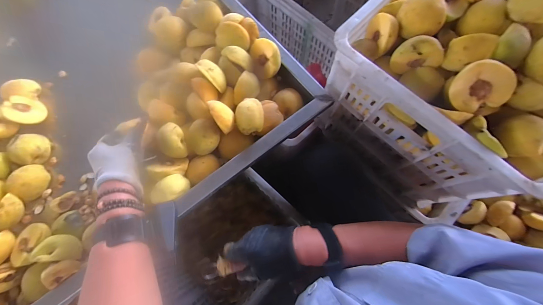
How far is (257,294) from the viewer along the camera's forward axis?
1.612ft

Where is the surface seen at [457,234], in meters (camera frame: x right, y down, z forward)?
(0.230, 0.101, 0.294)

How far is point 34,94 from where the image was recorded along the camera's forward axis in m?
0.514

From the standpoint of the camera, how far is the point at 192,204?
0.374 m

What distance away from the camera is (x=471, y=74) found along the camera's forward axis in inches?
11.99

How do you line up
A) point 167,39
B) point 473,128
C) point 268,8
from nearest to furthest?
point 473,128, point 167,39, point 268,8

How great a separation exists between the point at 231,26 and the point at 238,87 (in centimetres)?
12.5

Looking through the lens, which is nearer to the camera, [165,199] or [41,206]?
[165,199]

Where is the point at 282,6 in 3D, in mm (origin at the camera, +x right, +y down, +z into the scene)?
(36, -496, 804)

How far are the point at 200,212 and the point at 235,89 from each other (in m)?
0.446

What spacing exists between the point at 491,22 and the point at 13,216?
81.2 centimetres

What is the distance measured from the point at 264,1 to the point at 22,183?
2.770ft

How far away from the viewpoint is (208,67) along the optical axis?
1.390ft

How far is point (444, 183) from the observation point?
1.354ft

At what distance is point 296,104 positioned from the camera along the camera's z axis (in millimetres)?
459

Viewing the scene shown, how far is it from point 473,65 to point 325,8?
1.139 m

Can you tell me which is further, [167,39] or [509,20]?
[167,39]

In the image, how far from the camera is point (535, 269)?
0.223m

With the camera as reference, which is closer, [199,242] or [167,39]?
[167,39]

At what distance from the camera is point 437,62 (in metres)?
0.349

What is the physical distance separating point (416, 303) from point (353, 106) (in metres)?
0.328

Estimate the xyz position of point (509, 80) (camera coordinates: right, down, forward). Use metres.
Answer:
(0.289, -0.087, 0.287)

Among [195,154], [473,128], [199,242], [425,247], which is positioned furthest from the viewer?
[199,242]
